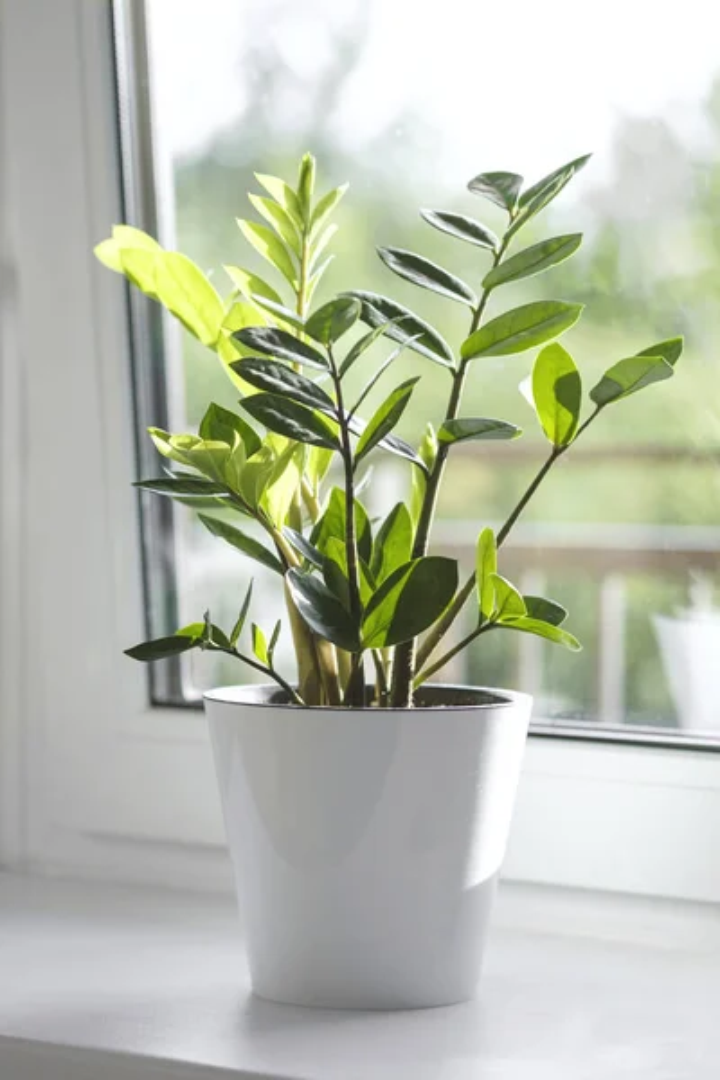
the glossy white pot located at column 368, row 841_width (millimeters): 133
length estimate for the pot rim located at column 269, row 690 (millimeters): 154
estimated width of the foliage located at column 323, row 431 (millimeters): 237
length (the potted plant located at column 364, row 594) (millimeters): 385
